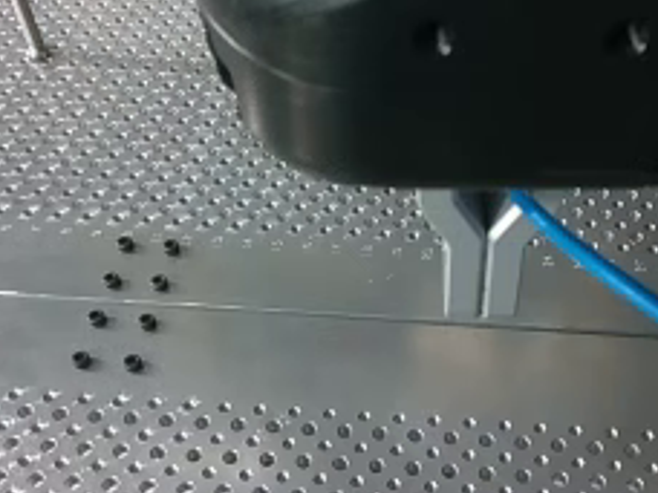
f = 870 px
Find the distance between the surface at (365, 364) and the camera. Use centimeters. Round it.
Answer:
The depth is 52 cm.
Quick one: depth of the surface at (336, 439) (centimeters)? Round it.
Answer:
49 cm, roughly.
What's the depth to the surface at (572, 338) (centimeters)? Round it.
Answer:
The depth is 52 cm.
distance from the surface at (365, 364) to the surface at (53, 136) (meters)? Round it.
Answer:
About 0.31 m.
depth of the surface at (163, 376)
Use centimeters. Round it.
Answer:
That's 52 cm.
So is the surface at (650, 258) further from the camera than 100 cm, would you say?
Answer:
no
